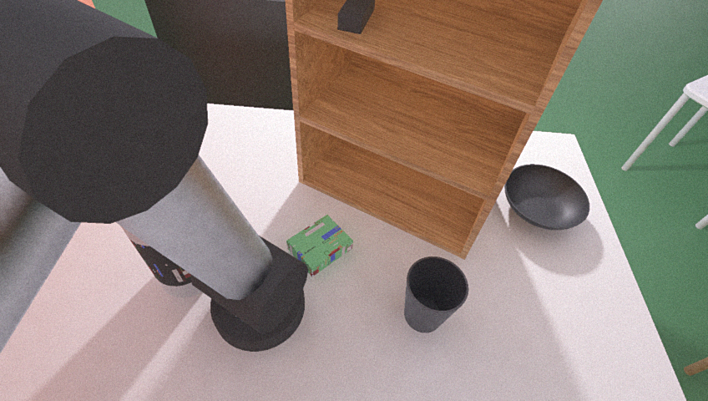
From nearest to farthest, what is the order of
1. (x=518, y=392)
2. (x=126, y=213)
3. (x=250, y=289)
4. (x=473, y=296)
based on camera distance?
(x=126, y=213)
(x=250, y=289)
(x=518, y=392)
(x=473, y=296)

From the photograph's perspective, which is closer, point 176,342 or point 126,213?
point 126,213

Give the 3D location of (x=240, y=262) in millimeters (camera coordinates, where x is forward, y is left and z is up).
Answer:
(431, 121, -66)

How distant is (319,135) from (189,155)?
53.1 centimetres

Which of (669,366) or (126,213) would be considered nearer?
(126,213)

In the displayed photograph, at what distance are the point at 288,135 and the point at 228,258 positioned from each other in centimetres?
53.3

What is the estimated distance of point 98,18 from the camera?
8.06 inches

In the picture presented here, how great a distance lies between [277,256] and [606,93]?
2459 mm

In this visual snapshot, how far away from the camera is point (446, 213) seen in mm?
773

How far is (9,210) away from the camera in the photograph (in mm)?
198

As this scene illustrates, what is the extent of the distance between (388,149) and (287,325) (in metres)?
0.310

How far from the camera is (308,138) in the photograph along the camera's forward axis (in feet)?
2.448

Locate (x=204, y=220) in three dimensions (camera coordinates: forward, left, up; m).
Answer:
(0.342, 0.126, -0.017)

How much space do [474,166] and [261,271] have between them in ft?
1.174

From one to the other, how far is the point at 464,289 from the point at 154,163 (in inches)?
18.02

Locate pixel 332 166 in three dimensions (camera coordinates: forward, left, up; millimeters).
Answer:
(833, 44, 70)

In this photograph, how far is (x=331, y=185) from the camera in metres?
0.800

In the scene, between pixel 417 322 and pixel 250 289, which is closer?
pixel 250 289

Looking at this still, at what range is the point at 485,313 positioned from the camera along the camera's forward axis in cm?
66.2

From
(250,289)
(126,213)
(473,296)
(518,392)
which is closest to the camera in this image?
(126,213)

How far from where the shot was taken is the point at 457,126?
68.5cm

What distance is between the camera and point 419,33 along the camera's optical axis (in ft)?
1.813

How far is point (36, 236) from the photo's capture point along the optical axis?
0.691ft
